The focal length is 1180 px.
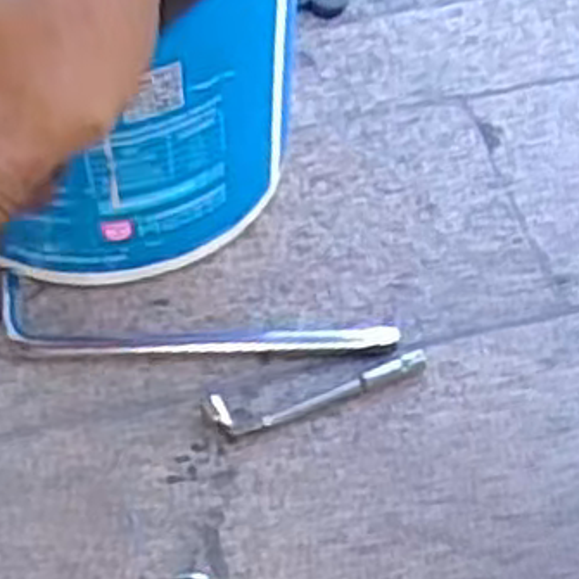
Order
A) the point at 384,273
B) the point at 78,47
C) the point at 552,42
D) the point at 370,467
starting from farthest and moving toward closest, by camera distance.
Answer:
the point at 552,42
the point at 384,273
the point at 370,467
the point at 78,47

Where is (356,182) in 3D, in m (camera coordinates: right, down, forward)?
(0.046, -0.073, 0.816)

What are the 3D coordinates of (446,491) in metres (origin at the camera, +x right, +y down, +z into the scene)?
(0.092, 0.118, 0.676)

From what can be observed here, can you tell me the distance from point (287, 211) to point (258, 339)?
0.107 meters

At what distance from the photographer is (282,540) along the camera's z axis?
659 millimetres

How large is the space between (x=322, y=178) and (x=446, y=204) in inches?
3.43

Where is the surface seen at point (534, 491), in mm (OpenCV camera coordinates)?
(144, 118, 677)

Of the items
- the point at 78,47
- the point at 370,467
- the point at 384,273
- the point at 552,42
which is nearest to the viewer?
the point at 78,47

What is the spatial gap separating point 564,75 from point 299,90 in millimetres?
196

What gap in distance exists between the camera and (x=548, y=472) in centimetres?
68.5

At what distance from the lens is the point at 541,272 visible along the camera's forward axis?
0.771m

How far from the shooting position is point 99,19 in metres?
0.289

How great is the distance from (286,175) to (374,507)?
253mm

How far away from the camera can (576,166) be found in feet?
2.694

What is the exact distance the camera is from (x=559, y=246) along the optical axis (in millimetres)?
783

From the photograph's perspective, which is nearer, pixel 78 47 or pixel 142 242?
pixel 78 47

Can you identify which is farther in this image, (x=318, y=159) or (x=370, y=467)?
(x=318, y=159)

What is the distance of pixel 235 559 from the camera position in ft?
2.139

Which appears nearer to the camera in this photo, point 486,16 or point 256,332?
point 256,332

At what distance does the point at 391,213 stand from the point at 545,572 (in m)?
0.273

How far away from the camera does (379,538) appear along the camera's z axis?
65.9cm

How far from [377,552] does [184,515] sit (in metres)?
0.113

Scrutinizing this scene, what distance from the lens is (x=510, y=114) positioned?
0.853m
